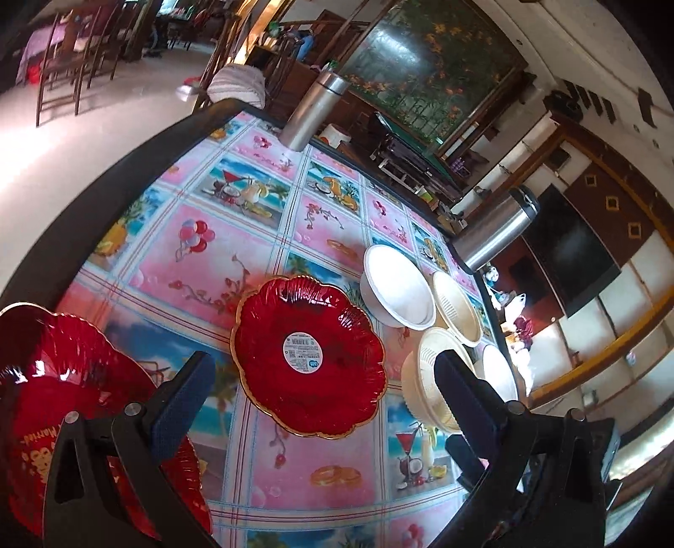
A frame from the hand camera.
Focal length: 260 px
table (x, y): [139, 236]
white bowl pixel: [398, 293]
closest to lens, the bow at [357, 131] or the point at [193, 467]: not in view
